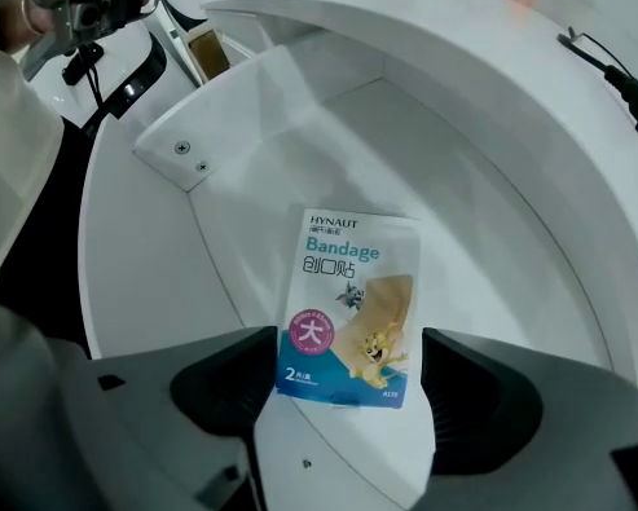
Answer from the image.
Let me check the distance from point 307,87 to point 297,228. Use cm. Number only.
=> 15.2
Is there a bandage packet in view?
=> yes
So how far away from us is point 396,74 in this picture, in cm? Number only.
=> 16.4
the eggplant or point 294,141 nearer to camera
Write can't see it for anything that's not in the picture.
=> can't see it
